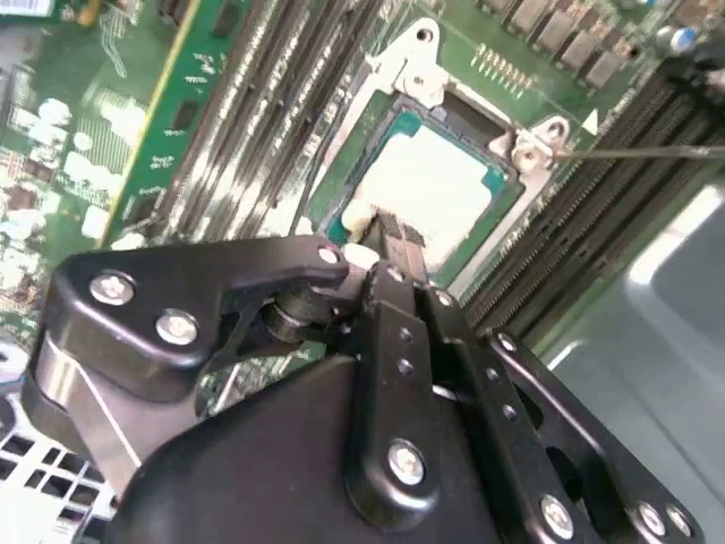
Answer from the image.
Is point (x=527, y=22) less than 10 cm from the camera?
No.
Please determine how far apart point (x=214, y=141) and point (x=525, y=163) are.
10.6 cm.
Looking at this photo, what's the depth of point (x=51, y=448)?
22.7 cm.
